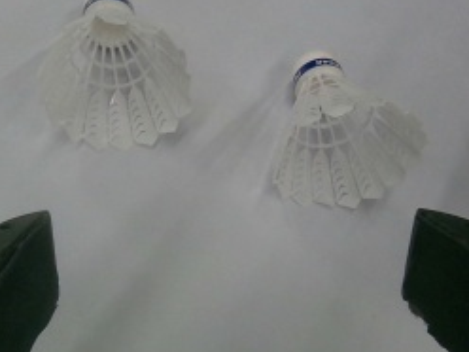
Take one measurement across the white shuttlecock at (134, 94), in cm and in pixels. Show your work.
Actual size: about 6.7 cm
Edges: (59, 38), (177, 127)
Size in pixels = sqrt((177 - 59)^2 + (127 - 38)^2) = 148 px
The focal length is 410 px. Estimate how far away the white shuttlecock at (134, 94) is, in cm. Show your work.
Depth = focal length * actual size / size in pixels = 410 * 6.7 / 148 = 18.6 cm
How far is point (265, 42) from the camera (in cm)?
23.6
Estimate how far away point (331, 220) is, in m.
0.200
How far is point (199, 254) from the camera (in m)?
0.180
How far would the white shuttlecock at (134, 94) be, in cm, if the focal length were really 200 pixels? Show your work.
Depth = focal length * actual size / size in pixels = 200 * 6.7 / 148 = 9.1 cm
